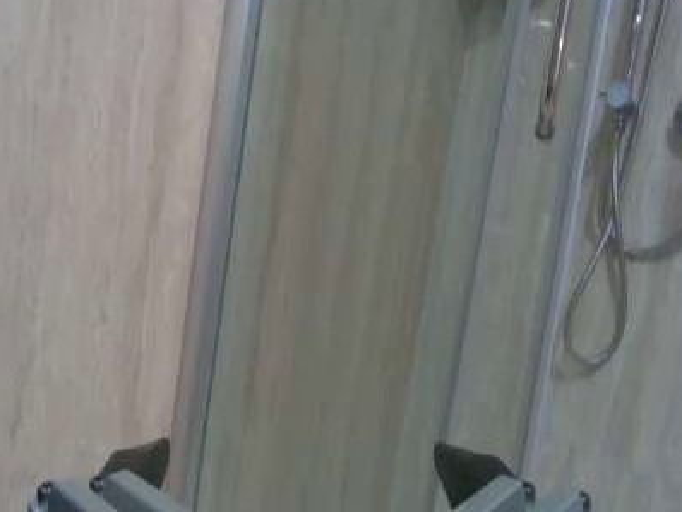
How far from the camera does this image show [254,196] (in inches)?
30.04

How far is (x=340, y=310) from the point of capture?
707 mm

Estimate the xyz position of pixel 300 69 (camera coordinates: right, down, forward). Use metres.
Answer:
(-0.057, -0.187, 0.749)

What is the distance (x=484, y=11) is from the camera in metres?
0.63

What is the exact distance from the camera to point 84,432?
642 mm

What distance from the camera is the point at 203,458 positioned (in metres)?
0.78

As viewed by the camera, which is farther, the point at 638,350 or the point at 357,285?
the point at 638,350

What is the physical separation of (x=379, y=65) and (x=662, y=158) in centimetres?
76.2

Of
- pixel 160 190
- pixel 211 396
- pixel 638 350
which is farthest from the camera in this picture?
pixel 638 350

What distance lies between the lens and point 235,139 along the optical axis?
0.76 m

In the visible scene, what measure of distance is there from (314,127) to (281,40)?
104 mm

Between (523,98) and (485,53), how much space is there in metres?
0.06

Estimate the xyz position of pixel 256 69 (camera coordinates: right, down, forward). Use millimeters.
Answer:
(-118, -191, 754)

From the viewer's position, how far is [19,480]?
1.911 ft

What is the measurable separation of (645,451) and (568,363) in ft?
0.63

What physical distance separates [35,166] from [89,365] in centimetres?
19.0

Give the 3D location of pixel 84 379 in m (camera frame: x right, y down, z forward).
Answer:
(-0.307, 0.111, 0.632)

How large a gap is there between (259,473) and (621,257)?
847 millimetres

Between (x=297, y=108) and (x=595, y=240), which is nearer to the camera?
(x=297, y=108)

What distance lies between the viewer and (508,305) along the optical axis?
60.8cm

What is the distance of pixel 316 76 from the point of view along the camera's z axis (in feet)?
2.42

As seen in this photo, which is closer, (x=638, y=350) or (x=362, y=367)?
(x=362, y=367)

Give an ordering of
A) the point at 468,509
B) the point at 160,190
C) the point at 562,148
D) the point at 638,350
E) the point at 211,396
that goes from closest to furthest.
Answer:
the point at 468,509 → the point at 562,148 → the point at 160,190 → the point at 211,396 → the point at 638,350
